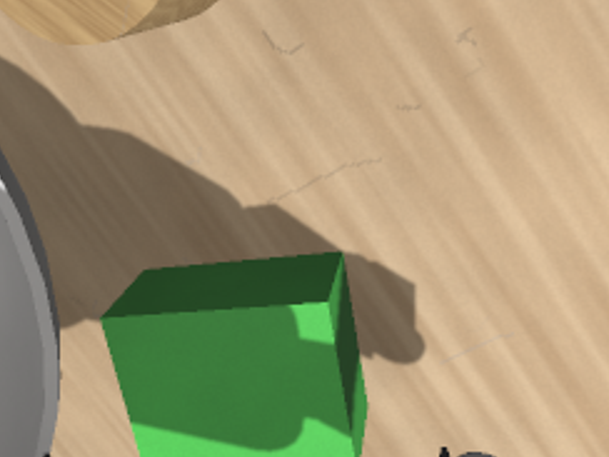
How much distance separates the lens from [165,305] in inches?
5.71

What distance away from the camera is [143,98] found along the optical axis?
15.3 centimetres

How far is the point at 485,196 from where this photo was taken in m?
0.149

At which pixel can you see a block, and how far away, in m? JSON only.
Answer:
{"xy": [240, 368], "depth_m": 0.143}

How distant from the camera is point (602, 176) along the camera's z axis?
0.471 ft
